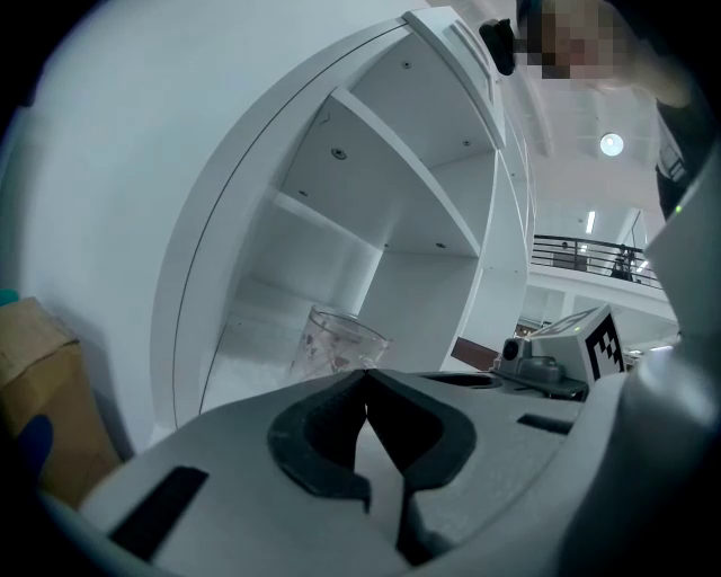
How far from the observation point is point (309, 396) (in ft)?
0.221

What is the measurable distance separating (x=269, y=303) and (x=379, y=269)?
9.54 inches

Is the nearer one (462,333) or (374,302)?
(374,302)

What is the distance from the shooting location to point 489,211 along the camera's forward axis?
8.75 inches

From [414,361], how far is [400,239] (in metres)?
0.203

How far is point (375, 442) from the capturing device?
0.430ft

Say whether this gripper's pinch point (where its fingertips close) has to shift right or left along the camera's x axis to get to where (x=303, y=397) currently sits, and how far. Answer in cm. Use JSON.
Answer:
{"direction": "left", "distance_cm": 3.4}

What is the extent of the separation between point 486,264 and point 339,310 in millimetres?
801

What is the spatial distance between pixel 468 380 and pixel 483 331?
0.817 meters

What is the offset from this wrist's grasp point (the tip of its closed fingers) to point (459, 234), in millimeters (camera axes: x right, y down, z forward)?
(112, -120, 79)

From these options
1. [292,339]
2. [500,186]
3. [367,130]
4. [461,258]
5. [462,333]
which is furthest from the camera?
[462,333]

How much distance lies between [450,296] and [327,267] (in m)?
0.246

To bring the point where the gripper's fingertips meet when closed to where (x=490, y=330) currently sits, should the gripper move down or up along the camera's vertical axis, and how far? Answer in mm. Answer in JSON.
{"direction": "down", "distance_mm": 157}

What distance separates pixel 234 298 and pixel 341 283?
0.219 m

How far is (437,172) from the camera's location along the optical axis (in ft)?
1.096

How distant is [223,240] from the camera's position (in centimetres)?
6.8

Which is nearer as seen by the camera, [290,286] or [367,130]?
[367,130]

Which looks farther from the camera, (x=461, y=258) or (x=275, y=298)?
(x=275, y=298)

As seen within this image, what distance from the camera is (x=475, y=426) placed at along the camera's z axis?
1.57 inches

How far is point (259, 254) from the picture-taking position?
0.280 meters

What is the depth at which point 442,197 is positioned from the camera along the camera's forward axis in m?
0.147

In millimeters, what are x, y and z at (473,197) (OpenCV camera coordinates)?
(198, -161, 249)

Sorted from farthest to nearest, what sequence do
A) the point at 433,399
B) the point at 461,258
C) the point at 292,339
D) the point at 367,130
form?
the point at 292,339
the point at 461,258
the point at 367,130
the point at 433,399

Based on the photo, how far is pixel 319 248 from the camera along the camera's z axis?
1.125 ft

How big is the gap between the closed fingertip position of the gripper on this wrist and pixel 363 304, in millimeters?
285

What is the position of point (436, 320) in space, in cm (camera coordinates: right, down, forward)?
(11.4, 4.9, 24.4)

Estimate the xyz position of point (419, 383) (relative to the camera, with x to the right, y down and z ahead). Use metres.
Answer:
(0.032, 0.054, 0.086)
